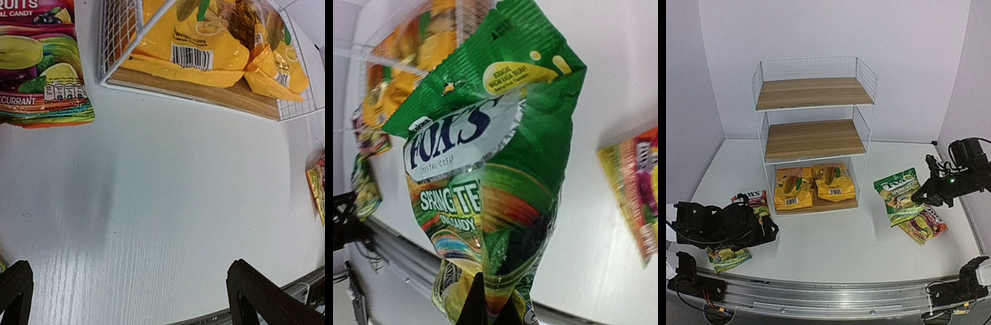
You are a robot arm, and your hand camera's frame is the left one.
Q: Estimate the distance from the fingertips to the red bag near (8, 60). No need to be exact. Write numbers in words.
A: Six inches
